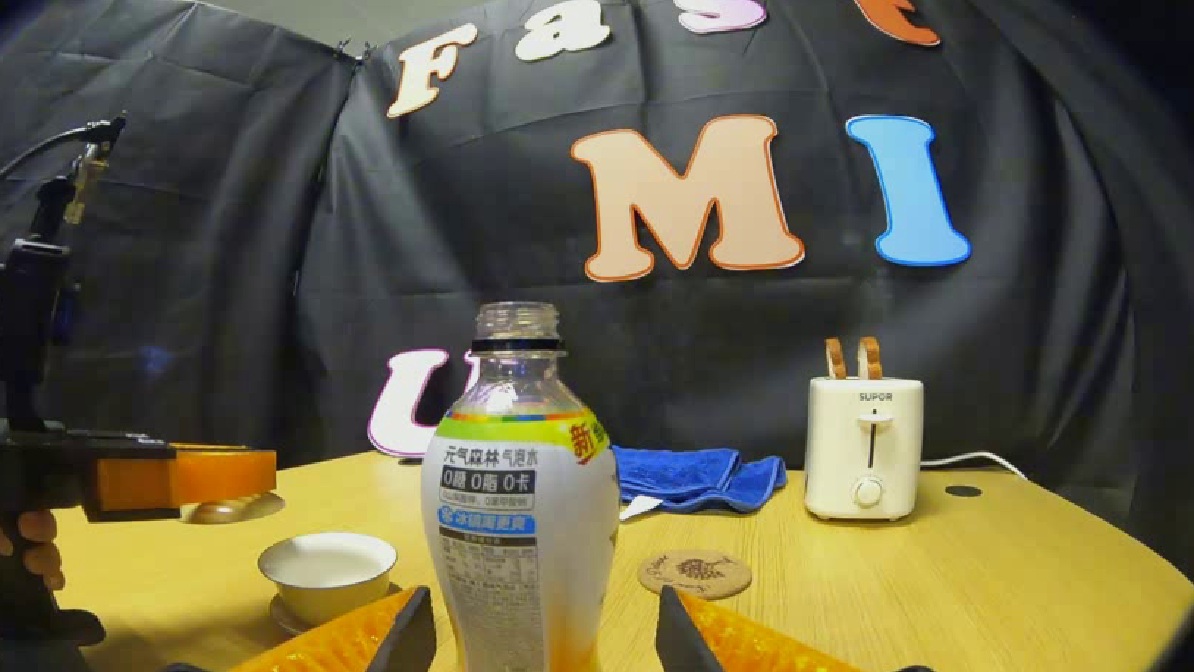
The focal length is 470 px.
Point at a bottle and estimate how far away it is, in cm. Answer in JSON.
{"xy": [518, 457], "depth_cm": 13.6}
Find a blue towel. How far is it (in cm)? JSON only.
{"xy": [662, 474], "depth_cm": 66.2}
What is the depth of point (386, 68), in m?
1.082
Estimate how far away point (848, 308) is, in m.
0.676
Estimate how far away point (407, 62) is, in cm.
104.7
